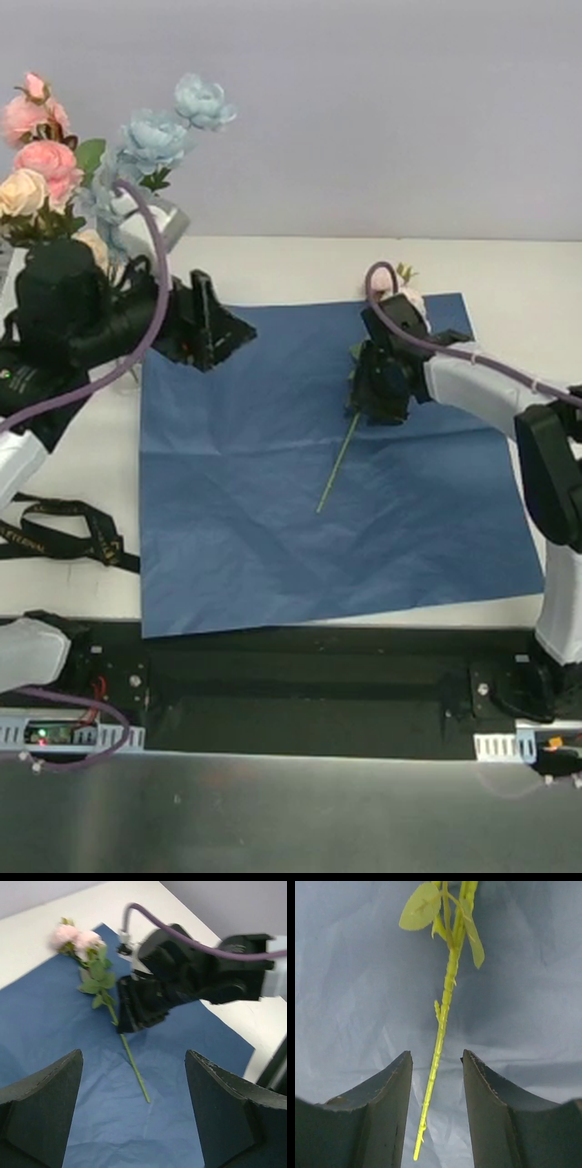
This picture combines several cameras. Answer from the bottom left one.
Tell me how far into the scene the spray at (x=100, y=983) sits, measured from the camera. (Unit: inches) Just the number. 20.5
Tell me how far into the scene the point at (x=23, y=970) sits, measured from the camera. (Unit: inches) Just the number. 20.1
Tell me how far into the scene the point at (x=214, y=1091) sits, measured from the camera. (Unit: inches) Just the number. 3.8
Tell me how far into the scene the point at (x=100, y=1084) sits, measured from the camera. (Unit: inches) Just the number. 18.0
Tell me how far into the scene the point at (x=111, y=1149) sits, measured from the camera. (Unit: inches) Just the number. 16.3
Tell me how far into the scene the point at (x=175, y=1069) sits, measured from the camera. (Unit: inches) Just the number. 20.5
